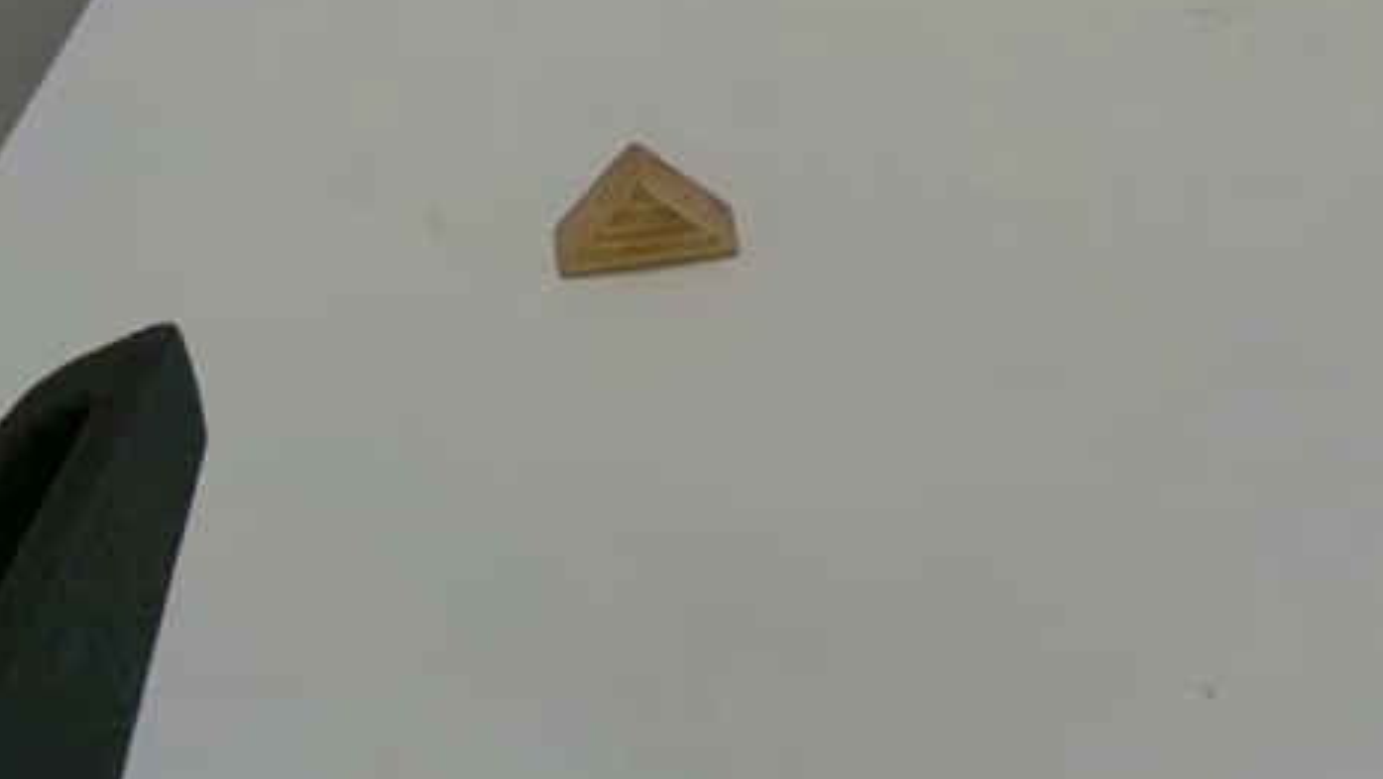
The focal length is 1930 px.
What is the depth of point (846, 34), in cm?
59.8
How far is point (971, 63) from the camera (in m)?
0.577
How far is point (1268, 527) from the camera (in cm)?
41.9
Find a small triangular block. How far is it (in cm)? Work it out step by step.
Pixel: (652, 218)
Edges: (559, 217), (715, 196)
Size in the image = sqrt((715 - 559)^2 + (217 - 196)^2) = 157 px
Actual size: about 4.2 cm
Depth = focal length * actual size / size in the image = 1930 * 4.2 / 157 = 51.6 cm
